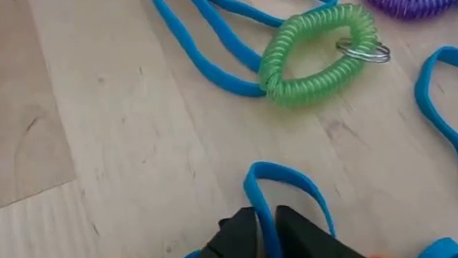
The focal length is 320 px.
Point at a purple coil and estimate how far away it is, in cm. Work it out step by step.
Pixel: (409, 7)
Endpoints: (371, 3), (454, 3)
Size in pixels = 454 - 371 = 83 px
True size ~ 3.7 cm
Depth = focal length * true size / size in pixels = 320 * 3.7 / 83 = 14.3 cm
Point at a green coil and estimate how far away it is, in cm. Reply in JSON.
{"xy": [295, 92], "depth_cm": 11.7}
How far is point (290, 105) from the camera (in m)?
0.121
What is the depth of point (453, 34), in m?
0.143
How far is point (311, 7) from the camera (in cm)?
14.4
